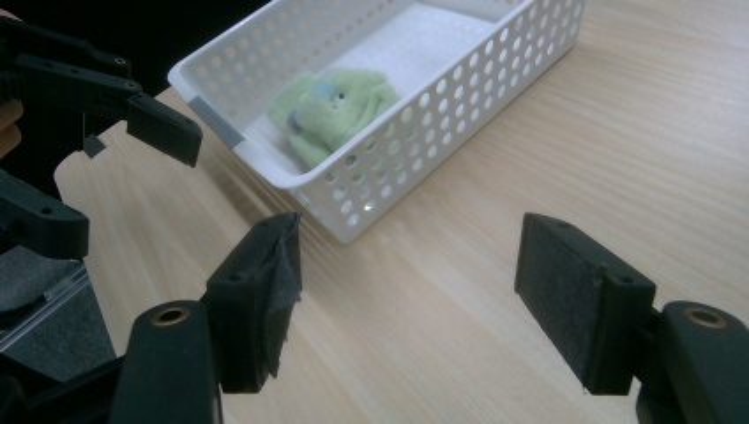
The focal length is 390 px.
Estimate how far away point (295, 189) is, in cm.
20.1
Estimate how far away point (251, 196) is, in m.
0.324
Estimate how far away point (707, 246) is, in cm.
20.7
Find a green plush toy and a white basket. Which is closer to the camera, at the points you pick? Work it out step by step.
Green plush toy: at (329, 103), depth: about 28.7 cm
White basket: at (500, 36), depth: about 23.9 cm
Comparison: 23.9 < 28.7
Closer: white basket
